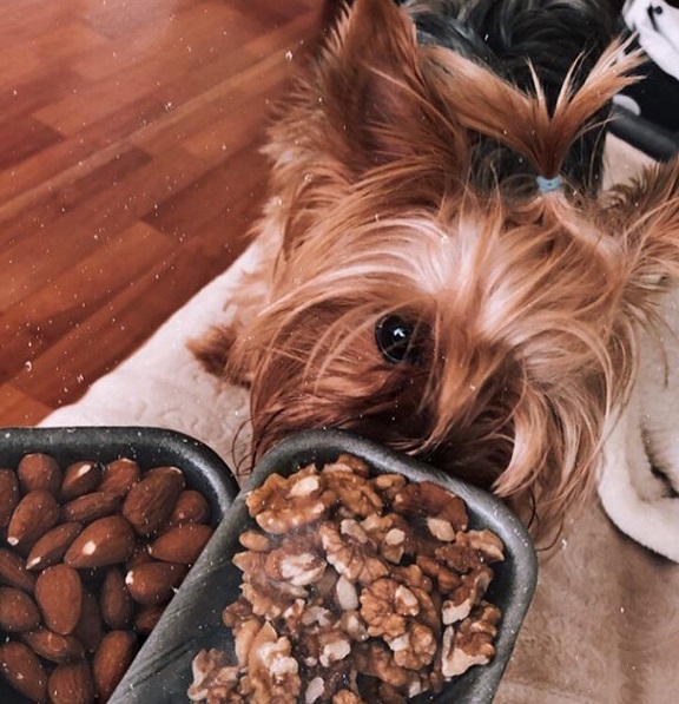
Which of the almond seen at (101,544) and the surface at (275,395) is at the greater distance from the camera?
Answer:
The surface at (275,395)
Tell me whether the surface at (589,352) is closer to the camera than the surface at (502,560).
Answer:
No
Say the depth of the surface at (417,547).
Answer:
17.8 inches
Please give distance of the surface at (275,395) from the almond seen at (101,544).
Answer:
5.1 inches
